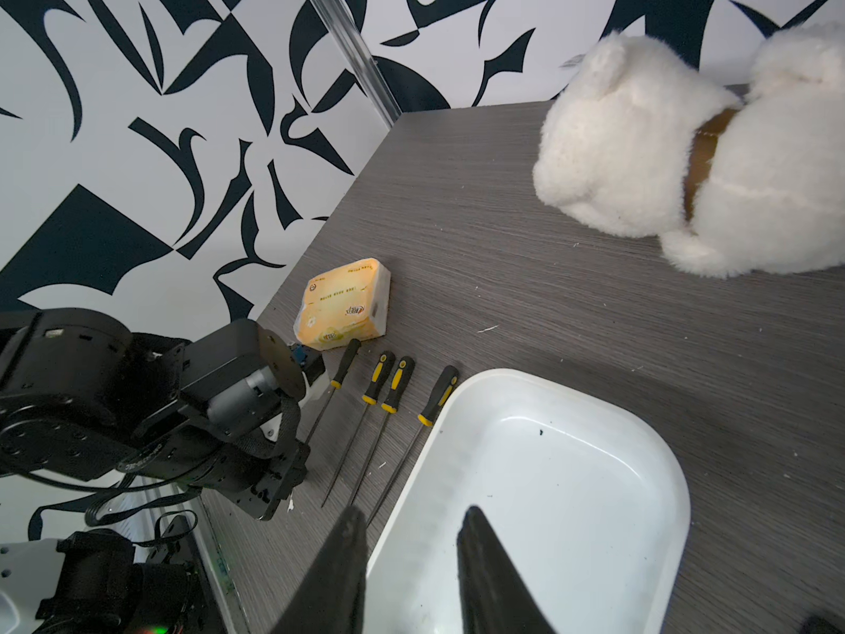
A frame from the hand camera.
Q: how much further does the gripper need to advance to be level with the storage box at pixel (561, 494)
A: about 5.0 in
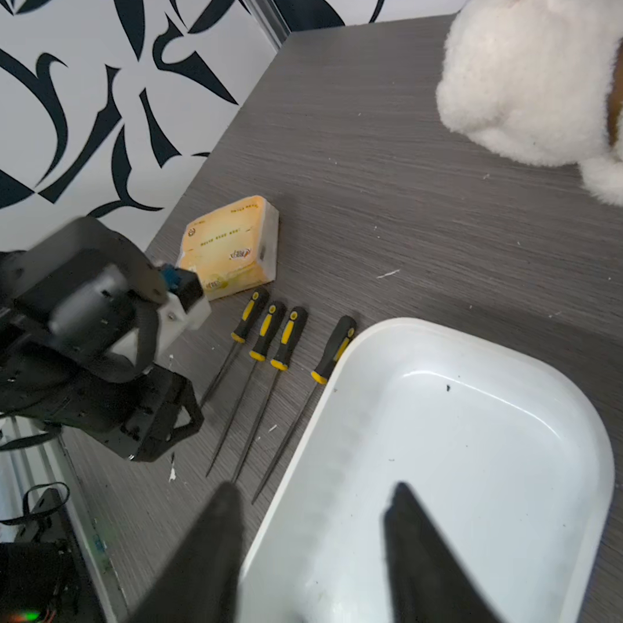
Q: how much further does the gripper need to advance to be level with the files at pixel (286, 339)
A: about 10.3 in
